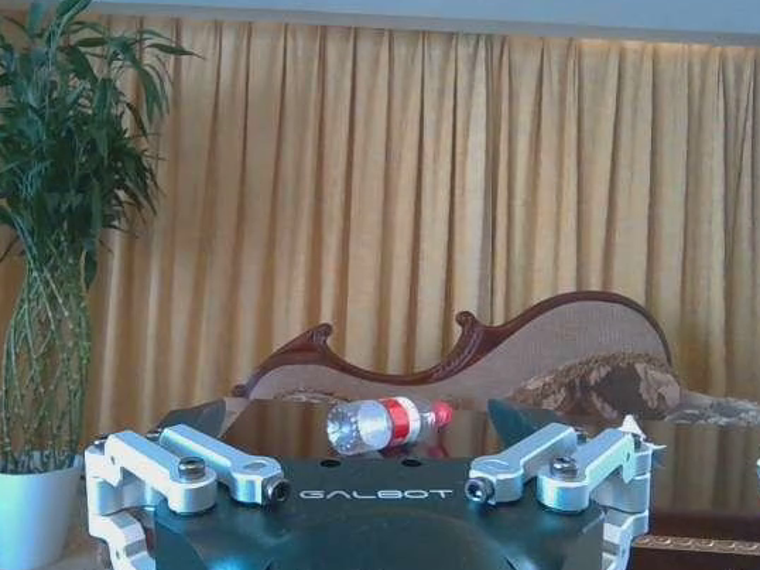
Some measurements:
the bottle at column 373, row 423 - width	0.06 metres
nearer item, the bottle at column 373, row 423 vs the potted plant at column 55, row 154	the bottle
